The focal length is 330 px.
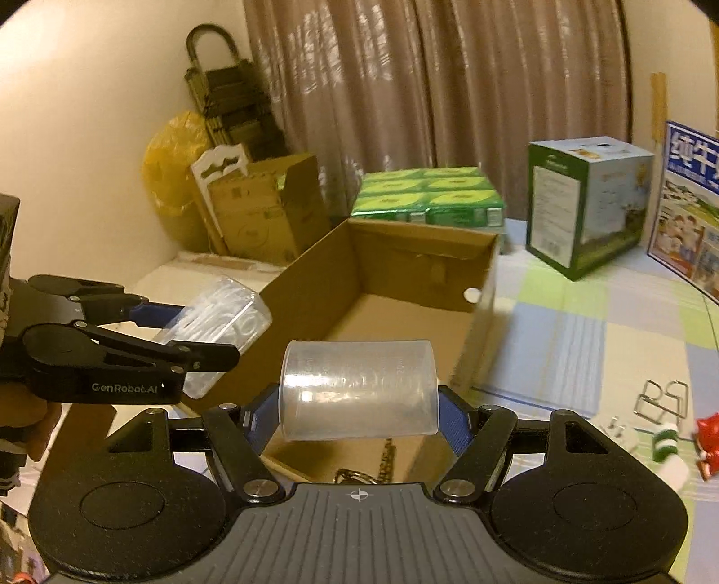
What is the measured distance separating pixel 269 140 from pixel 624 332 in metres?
1.983

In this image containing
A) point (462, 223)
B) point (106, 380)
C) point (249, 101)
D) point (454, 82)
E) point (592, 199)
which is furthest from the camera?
point (249, 101)

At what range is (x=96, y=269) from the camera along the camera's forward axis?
1197mm

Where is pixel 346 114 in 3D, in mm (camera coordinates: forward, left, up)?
(1513, 68, 998)

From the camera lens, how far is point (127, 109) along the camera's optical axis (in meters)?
1.083

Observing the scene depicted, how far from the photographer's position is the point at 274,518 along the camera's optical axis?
0.158ft

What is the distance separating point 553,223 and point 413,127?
1204mm

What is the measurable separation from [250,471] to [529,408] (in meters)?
0.346

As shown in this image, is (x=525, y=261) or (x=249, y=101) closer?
(x=525, y=261)

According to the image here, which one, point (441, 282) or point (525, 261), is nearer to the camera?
point (441, 282)

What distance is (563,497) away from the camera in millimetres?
48

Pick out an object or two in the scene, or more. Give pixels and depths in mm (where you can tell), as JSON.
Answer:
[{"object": "checked tablecloth", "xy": [584, 324], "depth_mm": 401}, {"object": "clear plastic measuring cup", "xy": [359, 387]}, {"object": "chain", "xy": [383, 464]}, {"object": "wire puzzle", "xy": [663, 397]}]

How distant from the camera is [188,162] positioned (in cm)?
124.0

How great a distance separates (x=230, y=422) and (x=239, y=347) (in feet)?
0.459

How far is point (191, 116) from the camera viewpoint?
1272 millimetres

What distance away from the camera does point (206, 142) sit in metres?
1.309

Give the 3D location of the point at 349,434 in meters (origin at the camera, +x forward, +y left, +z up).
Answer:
(0.131, 0.004, -0.051)

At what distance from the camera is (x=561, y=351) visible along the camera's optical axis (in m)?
0.376
